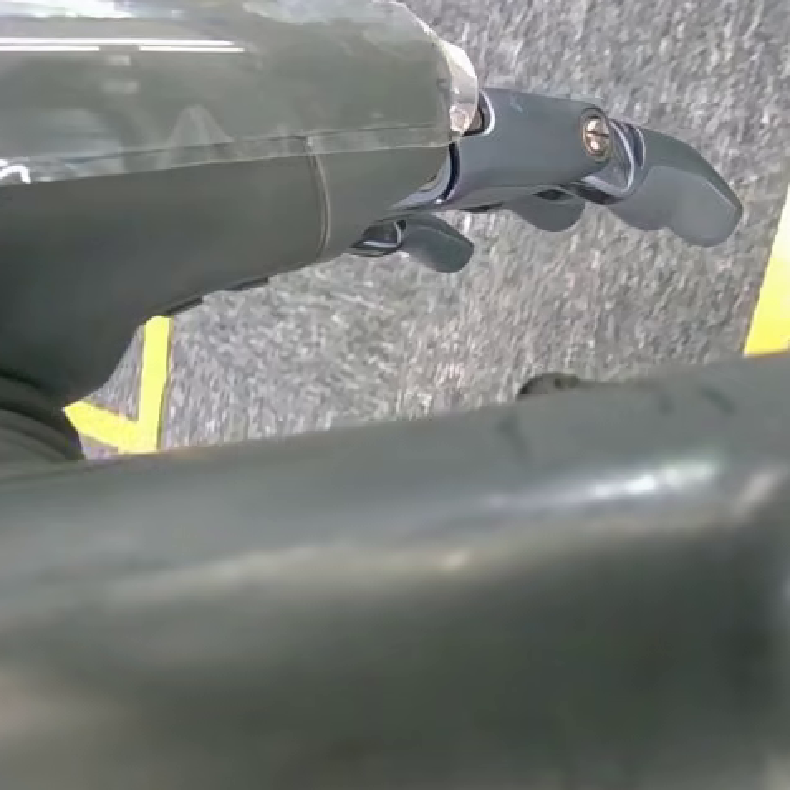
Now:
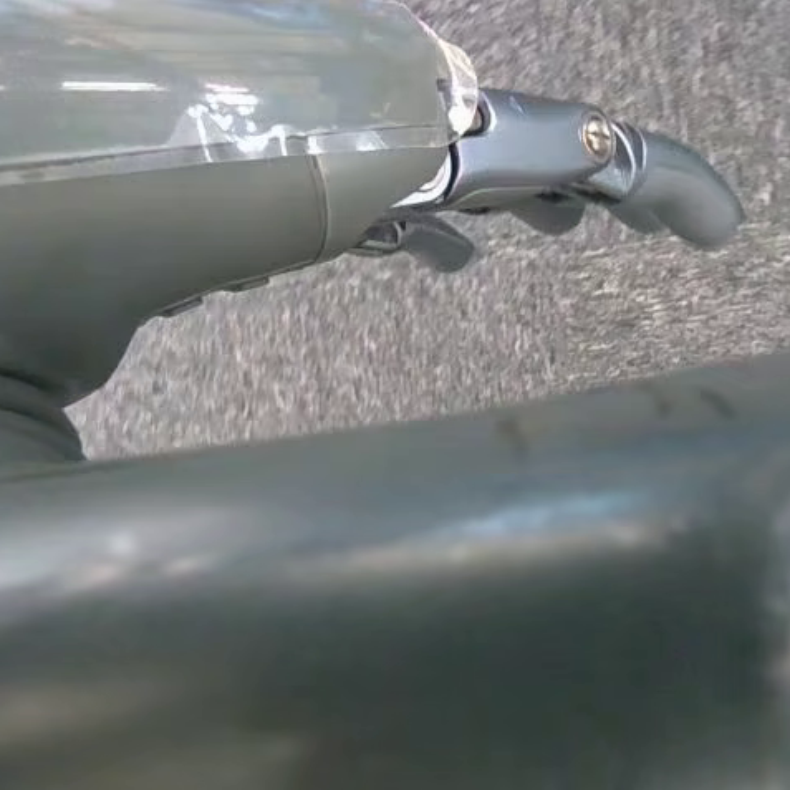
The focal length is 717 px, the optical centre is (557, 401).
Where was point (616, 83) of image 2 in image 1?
out of view
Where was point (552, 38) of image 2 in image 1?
out of view
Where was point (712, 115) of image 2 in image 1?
out of view
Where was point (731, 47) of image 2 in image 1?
out of view
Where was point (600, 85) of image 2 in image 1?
out of view
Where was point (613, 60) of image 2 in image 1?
out of view
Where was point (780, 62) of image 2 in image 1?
out of view
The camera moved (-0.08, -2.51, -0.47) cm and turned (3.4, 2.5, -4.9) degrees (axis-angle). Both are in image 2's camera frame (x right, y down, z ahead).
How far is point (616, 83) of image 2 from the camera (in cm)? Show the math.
Same point in image 1: out of view, so can't triangulate
Depth ≈ 27.7 cm
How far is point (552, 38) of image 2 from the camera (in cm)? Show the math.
Same point in image 1: out of view, so can't triangulate
Depth ≈ 28.4 cm
